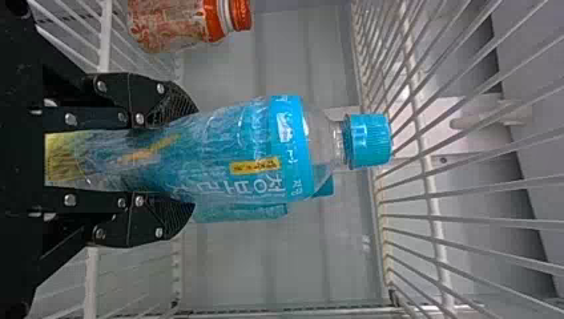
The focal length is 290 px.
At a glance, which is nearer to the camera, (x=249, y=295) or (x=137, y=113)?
(x=137, y=113)

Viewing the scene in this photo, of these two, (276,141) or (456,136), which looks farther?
(456,136)

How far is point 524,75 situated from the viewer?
36.5cm

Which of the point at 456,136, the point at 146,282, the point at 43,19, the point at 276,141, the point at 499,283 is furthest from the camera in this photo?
the point at 43,19

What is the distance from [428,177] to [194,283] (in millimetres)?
342

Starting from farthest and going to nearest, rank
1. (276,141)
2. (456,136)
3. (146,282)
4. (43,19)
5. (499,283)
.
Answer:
(43,19) → (499,283) → (146,282) → (456,136) → (276,141)

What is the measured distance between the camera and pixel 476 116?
385 millimetres

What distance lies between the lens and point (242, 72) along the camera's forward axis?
0.459m

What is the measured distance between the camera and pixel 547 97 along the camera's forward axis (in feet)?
1.094

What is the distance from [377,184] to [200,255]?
26.9cm

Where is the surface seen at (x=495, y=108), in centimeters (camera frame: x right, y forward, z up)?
(27.5, 37.7, 6.6)

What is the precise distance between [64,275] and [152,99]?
17.28 inches

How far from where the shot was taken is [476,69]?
0.426 m

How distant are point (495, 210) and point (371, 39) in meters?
0.290

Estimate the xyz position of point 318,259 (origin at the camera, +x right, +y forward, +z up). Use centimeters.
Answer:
(4.5, 40.5, -14.3)

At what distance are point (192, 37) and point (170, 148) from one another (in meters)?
0.220

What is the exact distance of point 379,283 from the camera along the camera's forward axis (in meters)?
0.386

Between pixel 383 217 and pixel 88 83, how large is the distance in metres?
0.356

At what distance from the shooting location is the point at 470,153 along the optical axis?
40.4 cm

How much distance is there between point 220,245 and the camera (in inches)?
16.35

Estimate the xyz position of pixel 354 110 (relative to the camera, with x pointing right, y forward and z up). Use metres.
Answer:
(0.100, 0.426, 0.070)

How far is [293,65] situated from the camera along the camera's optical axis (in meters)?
0.454

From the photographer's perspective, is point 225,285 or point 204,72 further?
point 204,72
